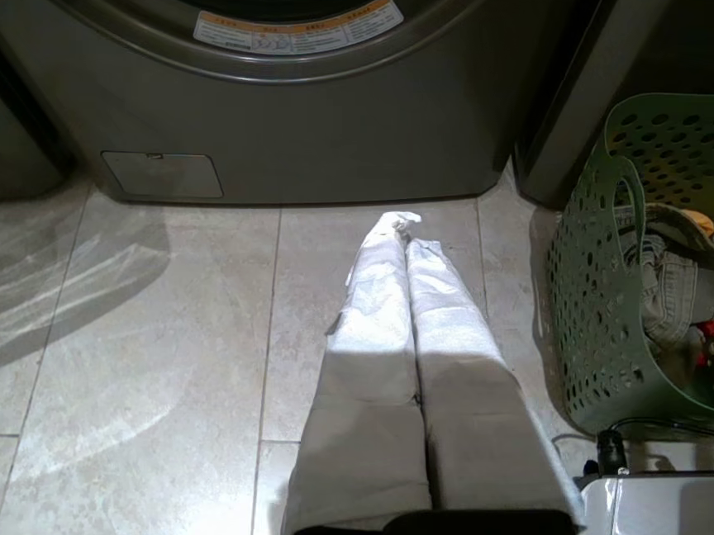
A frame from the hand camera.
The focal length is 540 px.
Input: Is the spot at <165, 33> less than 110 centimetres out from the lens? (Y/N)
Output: Y
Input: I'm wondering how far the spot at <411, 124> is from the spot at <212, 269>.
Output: 38.3 centimetres
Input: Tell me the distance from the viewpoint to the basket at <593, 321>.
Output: 61.7 centimetres
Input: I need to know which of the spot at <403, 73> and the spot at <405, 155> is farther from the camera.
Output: the spot at <405, 155>
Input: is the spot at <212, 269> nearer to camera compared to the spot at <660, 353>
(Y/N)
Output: N
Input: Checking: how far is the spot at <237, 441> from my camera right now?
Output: 73.4 centimetres
